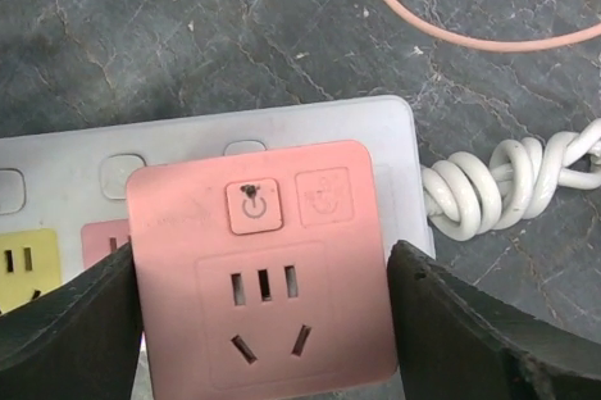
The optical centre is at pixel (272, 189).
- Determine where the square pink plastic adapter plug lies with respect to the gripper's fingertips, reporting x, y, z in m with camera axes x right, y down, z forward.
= (-0.001, 0.015, -0.020)
